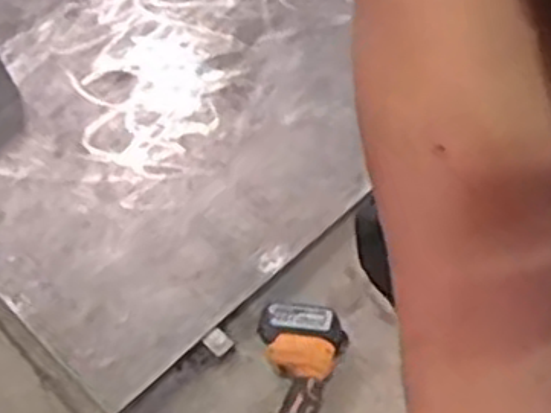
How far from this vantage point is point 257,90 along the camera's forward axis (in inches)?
65.62

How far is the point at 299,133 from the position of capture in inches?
61.39

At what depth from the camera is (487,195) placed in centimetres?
34.6

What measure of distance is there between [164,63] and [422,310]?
1436 millimetres

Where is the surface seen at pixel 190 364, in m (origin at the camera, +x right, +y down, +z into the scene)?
(-0.122, 0.229, 1.431)

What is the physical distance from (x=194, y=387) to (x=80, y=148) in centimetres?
48.4

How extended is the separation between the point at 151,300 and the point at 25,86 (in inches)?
20.08

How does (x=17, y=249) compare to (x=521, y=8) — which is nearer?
(x=521, y=8)

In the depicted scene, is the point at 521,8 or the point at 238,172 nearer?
the point at 521,8

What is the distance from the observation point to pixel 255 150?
1.587m

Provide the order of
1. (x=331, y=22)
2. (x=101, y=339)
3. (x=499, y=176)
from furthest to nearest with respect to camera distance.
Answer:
(x=331, y=22), (x=101, y=339), (x=499, y=176)

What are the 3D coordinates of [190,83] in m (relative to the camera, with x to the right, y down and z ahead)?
(-0.146, -0.213, 1.695)

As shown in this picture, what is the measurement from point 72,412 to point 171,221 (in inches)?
12.49

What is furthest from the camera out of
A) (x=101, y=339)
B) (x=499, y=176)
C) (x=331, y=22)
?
(x=331, y=22)

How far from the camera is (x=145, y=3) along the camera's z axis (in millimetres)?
1806

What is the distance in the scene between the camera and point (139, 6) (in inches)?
71.24

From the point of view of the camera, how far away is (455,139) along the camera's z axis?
0.347 m

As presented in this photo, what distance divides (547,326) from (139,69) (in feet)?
4.775

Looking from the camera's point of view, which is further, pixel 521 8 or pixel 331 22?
pixel 331 22

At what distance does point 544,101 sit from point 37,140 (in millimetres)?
1434

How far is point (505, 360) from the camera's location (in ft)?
1.142

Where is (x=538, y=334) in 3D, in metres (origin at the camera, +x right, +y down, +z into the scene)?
(0.098, 0.048, 0.355)

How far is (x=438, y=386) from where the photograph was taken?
0.342 meters
